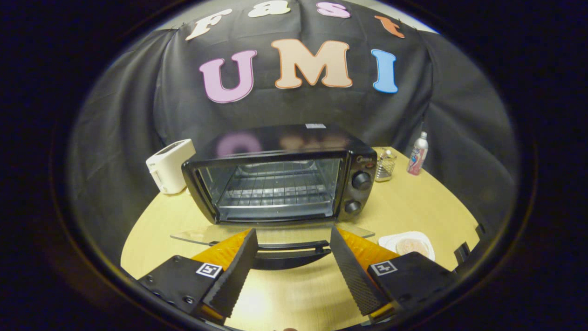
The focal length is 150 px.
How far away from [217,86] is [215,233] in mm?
699

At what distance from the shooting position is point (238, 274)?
0.235 feet

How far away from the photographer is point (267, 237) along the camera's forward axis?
0.936ft

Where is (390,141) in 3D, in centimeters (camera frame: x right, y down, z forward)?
(55.4, -16.6, 74.5)

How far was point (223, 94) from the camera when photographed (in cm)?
59.9

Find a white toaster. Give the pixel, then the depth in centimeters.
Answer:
[169, 165], 38.6 centimeters

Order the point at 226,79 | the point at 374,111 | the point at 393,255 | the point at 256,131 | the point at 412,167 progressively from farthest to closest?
the point at 374,111 → the point at 226,79 → the point at 412,167 → the point at 256,131 → the point at 393,255

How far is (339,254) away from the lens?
103 mm

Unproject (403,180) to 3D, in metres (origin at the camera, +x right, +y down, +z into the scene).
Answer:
(0.400, 0.058, 0.451)

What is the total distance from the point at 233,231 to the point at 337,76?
2.506 feet

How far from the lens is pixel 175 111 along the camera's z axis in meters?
0.608

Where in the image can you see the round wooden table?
[415,203]

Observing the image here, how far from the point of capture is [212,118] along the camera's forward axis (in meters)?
0.658

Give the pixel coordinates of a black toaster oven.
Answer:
(284, 175)

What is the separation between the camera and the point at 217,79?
1.800ft

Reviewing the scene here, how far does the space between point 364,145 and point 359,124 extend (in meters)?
0.530

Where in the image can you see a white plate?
(392, 241)

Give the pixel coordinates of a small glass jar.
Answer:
[385, 164]

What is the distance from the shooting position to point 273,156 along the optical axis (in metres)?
0.228

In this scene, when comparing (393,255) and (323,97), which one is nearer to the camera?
(393,255)

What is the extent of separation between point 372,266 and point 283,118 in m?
0.706

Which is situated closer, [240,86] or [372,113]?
[240,86]

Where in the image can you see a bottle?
(417, 154)
